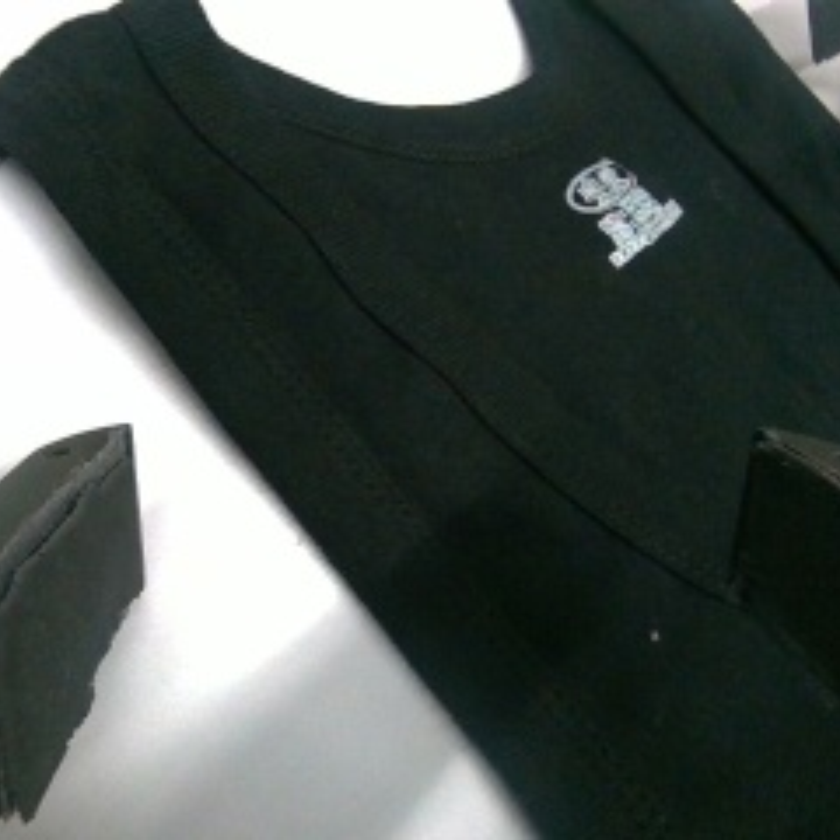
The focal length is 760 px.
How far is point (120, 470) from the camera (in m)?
0.09
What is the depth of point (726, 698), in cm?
12.3
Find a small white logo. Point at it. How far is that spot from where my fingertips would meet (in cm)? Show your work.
Where the fingertips would meet: at (436, 470), depth ≈ 11.4 cm
Small white logo: at (617, 211), depth ≈ 17.3 cm
Forward = object depth − fingertip depth = 17.3 − 11.4 = 5.9 cm
Right of the fingertips ≈ 4.7 cm
Down from the fingertips ≈ -5.5 cm
Straight-line distance = √(forward² + right² + down²) = √(5.9² + 4.7² + (-5.5)²) = 9.3 cm
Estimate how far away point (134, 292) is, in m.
0.12
